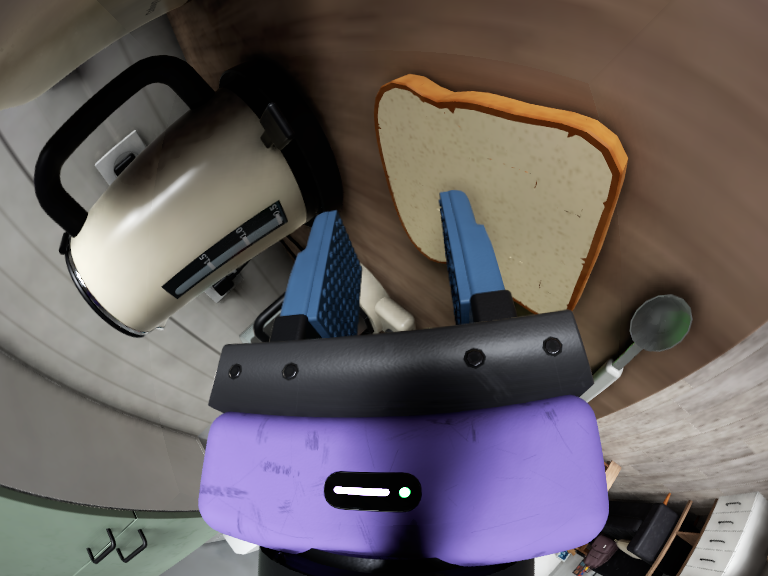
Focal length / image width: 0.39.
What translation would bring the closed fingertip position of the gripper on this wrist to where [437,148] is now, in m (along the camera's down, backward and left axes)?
(-0.035, 0.013, -0.017)

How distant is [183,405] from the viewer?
0.664 meters

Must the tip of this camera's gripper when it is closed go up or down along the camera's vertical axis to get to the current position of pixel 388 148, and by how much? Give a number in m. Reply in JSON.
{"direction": "up", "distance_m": 0.046}

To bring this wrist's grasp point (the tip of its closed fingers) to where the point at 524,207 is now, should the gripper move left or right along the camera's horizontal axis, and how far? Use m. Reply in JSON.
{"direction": "right", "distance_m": 0.048}

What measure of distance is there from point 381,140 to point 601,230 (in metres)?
0.108

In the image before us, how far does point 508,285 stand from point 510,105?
0.088m

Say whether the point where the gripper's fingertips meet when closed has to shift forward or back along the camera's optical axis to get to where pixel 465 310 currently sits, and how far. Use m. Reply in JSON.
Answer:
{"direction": "back", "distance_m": 0.047}

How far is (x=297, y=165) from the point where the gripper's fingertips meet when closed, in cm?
12.0

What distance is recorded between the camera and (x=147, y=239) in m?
0.160

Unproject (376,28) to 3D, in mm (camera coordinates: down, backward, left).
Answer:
(-114, -99, 3)

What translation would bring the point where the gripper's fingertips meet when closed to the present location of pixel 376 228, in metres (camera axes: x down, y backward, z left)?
(-0.026, -0.116, 0.012)

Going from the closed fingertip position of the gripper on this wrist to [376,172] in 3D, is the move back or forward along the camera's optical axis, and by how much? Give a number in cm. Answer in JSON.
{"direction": "forward", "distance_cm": 5.8}

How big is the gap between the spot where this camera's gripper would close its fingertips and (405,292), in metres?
0.170

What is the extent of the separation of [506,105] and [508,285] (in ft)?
0.291

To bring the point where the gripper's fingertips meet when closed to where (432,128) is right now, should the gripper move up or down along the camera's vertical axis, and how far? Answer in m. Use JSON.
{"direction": "up", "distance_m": 0.041}

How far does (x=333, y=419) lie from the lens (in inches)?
2.44

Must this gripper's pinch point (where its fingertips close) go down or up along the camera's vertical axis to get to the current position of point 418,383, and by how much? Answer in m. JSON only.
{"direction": "down", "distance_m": 0.043}

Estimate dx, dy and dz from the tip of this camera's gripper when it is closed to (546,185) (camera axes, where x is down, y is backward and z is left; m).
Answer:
(-0.012, 0.040, -0.050)

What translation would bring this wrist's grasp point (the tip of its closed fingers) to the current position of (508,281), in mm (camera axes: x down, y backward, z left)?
(20, -13, -57)

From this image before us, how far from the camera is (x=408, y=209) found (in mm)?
166
